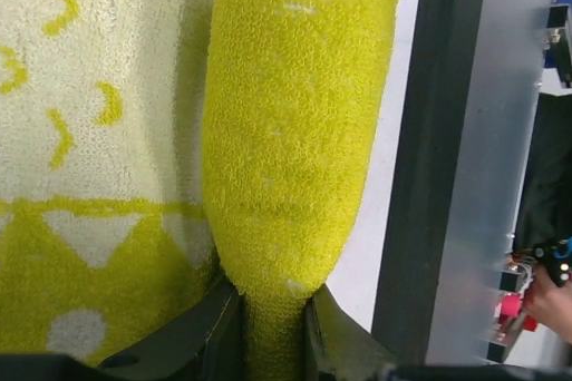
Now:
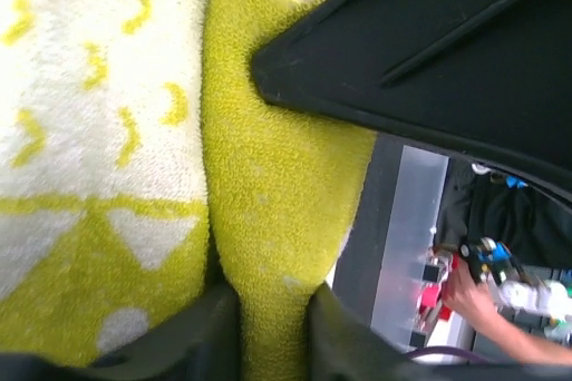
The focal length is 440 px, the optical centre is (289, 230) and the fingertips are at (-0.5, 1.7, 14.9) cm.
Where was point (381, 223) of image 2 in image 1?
[436, 239]
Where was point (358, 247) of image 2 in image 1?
[406, 264]
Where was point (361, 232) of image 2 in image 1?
[409, 251]
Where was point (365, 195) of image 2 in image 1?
[408, 213]
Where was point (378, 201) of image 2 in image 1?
[427, 218]
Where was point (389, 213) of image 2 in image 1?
[445, 227]
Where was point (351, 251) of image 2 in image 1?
[397, 267]
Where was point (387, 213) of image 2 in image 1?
[442, 228]
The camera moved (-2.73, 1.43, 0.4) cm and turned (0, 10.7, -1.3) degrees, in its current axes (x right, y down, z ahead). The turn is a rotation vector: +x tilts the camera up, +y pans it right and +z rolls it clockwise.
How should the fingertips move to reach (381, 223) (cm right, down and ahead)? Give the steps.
In image 1: (436, 239)
Lens distortion: small
Without the rotation = (436, 239) rotated by (0, -10.7, 1.3) degrees = (349, 241)
Disparity in x = 349 - 381 = -32 px
Pixels from centre = 349 - 289 = 60 px
Depth = (focal length × move right - pixels from centre × move ahead) / disparity = (440 × (-2.73) - 60 × 0.4) / (-32) = (-1201.2 - 24) / (-32) = -1225.2 / (-32) = 38.3 cm
Right of the camera = (x - centre x) × depth / focal length = (381 - 289) × 38.3 / 440 = 8.0 cm
Down from the camera = (y - centre y) × depth / focal length = (223 - 230) × 38.3 / 440 = -0.6 cm
Offset = (right, down, depth) - fingertips = (8.0, -0.6, 38.3) - (-0.5, 1.7, 14.9) = (8.5, -2.3, 23.4) cm
Between the fingers? no
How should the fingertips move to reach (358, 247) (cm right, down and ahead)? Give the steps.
In image 1: (406, 264)
Lens distortion: small
Without the rotation = (406, 264) rotated by (0, -10.7, 1.3) degrees = (320, 265)
Disparity in x = 320 - 358 = -38 px
Pixels from centre = 320 - 289 = 31 px
Depth = (focal length × move right - pixels from centre × move ahead) / disparity = (440 × (-2.73) - 31 × 0.4) / (-38) = (-1201.2 - 12.4) / (-38) = -1213.6 / (-38) = 31.9 cm
Right of the camera = (x - centre x) × depth / focal length = (358 - 289) × 31.9 / 440 = 5.0 cm
Down from the camera = (y - centre y) × depth / focal length = (247 - 230) × 31.9 / 440 = 1.2 cm
Offset = (right, down, depth) - fingertips = (5.0, 1.2, 31.9) - (-0.5, 1.7, 14.9) = (5.5, -0.5, 17.0) cm
Between the fingers? no
